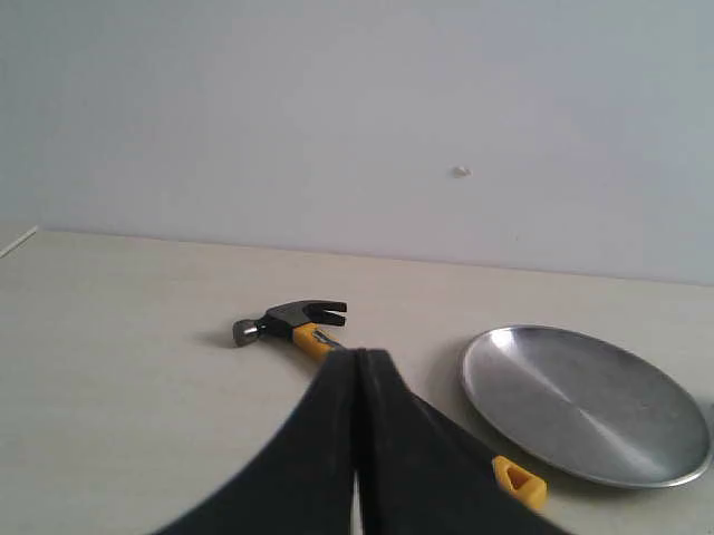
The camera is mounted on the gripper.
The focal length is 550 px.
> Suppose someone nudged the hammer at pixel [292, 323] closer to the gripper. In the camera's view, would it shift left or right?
Right.
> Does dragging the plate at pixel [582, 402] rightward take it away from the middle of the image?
Yes.
